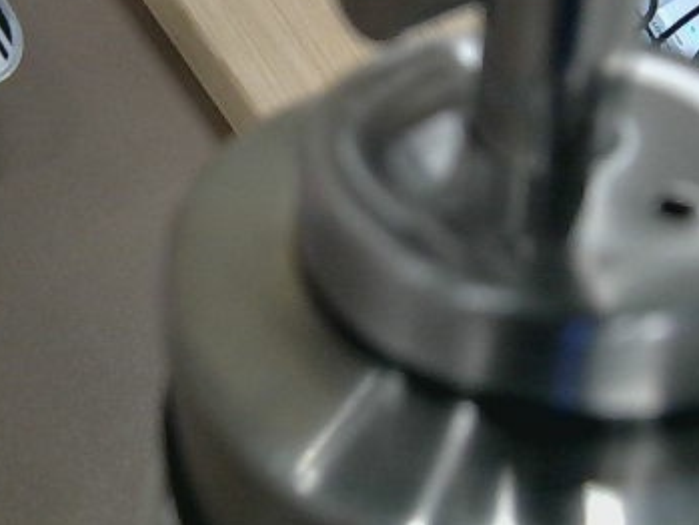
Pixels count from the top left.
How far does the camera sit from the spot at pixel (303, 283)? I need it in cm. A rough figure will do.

Estimated at 14 centimetres.

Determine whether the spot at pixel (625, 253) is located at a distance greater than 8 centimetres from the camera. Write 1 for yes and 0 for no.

1

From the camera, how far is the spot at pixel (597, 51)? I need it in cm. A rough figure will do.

13 centimetres.

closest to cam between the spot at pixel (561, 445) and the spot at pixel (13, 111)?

Looks like the spot at pixel (561, 445).

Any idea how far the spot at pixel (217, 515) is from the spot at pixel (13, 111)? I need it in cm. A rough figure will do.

21 centimetres or so.

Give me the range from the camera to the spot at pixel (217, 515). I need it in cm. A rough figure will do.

About 13 centimetres.

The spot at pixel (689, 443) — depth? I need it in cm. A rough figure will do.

Around 13 centimetres.

